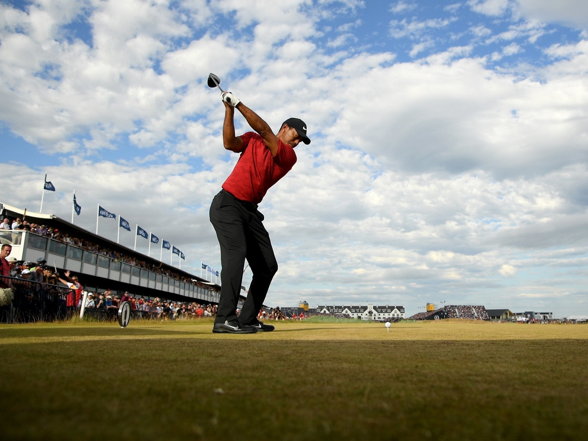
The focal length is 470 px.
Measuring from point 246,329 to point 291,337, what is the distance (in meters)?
0.76

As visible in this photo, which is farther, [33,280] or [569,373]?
[33,280]

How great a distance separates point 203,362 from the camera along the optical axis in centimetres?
270

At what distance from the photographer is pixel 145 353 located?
10.2 ft

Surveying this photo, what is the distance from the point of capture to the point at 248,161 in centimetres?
618

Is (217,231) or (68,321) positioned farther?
(68,321)

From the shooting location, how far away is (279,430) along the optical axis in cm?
126

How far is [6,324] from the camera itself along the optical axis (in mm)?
8742

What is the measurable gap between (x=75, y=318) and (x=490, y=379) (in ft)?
43.5

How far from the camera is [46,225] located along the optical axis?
37.4 meters

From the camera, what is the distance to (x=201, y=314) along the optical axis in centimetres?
3266

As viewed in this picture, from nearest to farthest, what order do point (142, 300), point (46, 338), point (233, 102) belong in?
1. point (46, 338)
2. point (233, 102)
3. point (142, 300)

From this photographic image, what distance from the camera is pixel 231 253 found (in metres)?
5.86

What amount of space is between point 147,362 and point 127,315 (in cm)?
653

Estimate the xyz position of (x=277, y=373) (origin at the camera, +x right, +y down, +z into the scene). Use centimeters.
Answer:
(-8, 75, 231)

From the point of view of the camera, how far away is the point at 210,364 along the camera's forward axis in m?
2.61

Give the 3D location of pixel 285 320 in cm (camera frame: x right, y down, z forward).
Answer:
(-64, 799, 3759)

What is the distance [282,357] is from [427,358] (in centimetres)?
95

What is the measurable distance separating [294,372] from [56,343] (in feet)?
7.48

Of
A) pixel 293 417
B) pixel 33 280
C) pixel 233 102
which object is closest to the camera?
pixel 293 417

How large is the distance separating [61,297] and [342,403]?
13978mm

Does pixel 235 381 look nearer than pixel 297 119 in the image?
Yes

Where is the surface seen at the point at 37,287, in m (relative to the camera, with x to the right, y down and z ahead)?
(-6.61, 1.73, 12.11)
